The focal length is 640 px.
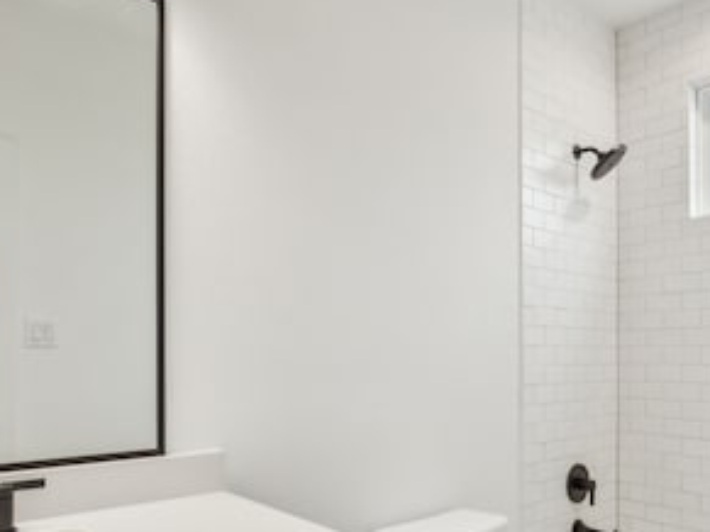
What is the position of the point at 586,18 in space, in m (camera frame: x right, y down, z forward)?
(0.98, -1.02, 2.88)

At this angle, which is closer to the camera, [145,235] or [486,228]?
[145,235]

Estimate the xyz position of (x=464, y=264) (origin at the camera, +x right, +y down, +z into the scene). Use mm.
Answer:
(380, 12, 2229)

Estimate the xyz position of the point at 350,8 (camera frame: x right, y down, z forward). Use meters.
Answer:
(-0.01, -0.74, 2.03)

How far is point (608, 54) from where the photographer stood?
2991mm

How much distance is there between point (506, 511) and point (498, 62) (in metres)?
1.63

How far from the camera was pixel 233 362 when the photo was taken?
1.64 meters

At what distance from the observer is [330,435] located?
1.79 meters

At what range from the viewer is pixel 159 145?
1612 mm

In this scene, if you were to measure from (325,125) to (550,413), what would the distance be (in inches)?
54.7

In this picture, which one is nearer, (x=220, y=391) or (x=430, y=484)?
(x=220, y=391)

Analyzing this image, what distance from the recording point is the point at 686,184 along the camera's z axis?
8.89ft

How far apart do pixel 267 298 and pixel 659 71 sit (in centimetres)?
212

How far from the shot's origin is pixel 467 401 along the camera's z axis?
7.11ft

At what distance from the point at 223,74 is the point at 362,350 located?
832 mm

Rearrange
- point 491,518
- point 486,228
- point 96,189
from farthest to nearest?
point 486,228, point 491,518, point 96,189

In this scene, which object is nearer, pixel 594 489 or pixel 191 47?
pixel 191 47

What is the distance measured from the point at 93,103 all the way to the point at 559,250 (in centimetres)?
179

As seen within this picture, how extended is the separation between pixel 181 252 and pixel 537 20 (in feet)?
5.79

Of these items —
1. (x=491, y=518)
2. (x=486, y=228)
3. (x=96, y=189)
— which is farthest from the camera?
(x=486, y=228)

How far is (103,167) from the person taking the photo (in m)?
1.54

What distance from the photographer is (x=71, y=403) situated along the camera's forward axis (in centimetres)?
141

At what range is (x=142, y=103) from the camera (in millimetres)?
1612
